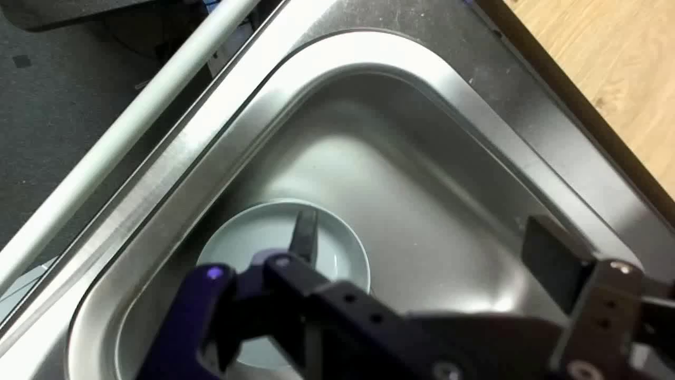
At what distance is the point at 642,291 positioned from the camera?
0.354ft

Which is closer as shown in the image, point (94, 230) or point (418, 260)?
point (94, 230)

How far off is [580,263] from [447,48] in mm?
312

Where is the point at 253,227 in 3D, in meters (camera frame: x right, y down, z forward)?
(-0.100, 0.043, 0.447)

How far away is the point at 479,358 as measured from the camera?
0.273ft

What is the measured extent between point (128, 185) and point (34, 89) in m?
1.104

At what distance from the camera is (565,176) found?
0.379m

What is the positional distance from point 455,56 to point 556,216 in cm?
18.4

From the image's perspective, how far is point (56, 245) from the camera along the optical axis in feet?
1.227

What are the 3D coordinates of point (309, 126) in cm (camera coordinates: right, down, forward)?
(-3.6, -7.3, 44.2)

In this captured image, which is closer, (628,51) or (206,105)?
(206,105)

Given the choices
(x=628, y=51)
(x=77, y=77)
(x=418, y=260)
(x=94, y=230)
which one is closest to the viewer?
(x=94, y=230)

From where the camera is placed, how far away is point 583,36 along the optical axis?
0.374m

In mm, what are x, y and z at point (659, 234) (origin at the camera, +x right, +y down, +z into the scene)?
(332, 46, 403)

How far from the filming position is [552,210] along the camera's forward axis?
36.2 cm

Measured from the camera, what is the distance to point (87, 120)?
113.5 centimetres

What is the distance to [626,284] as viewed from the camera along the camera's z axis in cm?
10.8

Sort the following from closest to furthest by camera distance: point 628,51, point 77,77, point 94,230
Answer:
point 94,230, point 628,51, point 77,77

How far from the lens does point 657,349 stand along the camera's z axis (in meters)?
0.114

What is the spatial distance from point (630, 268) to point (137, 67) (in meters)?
1.291

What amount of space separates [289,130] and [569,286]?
0.346 m

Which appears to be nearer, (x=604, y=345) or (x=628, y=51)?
(x=604, y=345)

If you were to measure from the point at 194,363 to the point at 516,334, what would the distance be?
72 millimetres
